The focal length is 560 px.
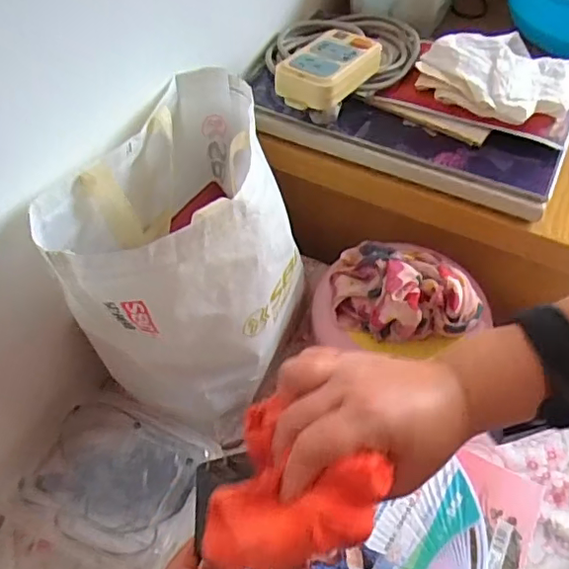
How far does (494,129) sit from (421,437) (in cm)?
44.4

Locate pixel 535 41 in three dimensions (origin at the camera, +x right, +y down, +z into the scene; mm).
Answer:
(355, -342, 787)

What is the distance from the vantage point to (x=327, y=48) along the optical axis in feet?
2.083

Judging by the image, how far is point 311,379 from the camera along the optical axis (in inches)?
12.70

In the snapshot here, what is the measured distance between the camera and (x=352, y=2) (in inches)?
31.57

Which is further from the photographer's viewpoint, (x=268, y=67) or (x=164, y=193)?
(x=268, y=67)

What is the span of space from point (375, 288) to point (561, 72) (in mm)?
342

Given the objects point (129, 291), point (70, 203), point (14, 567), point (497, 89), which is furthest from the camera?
point (497, 89)

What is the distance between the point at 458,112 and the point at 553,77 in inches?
4.57

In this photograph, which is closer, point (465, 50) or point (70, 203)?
point (70, 203)

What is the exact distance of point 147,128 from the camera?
0.514m

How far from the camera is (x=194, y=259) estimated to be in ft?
1.361

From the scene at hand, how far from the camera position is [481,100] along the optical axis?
629 millimetres

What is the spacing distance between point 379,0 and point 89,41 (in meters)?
0.721

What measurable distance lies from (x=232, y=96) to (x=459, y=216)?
0.278 meters

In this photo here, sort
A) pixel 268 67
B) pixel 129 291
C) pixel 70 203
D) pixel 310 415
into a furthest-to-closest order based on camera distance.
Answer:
pixel 268 67, pixel 70 203, pixel 129 291, pixel 310 415

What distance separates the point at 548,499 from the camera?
56.8cm

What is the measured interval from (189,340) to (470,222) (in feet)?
1.112

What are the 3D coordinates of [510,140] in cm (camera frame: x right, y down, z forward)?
(25.4, -16.2, 62.7)

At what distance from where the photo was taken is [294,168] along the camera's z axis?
686 millimetres

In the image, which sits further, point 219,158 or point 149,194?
point 219,158

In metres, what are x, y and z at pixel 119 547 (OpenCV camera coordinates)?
(-0.144, 0.230, 0.487)

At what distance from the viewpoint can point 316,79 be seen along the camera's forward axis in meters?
0.586
